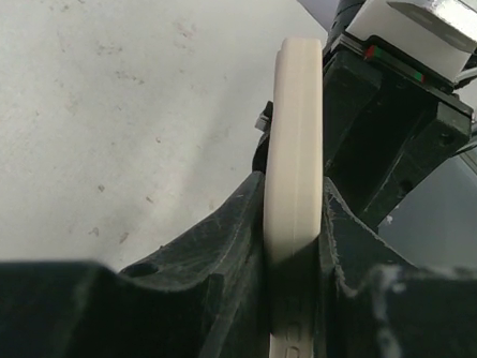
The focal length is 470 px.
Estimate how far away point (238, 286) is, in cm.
7.8
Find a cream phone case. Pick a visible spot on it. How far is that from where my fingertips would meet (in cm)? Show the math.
Where the fingertips would meet: at (293, 182), depth ~ 14.9 cm
Cream phone case: at (295, 147), depth ~ 10.5 cm
Forward = object depth - fingertip depth = 10.5 - 14.9 = -4.4 cm
Right of the fingertips ~ 0.2 cm
Down from the fingertips ~ -1.3 cm
Distance = sqrt(forward**2 + right**2 + down**2) = sqrt((-4.4)**2 + 0.2**2 + (-1.3)**2) = 4.6 cm
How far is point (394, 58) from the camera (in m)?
0.216
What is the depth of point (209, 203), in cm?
45.5
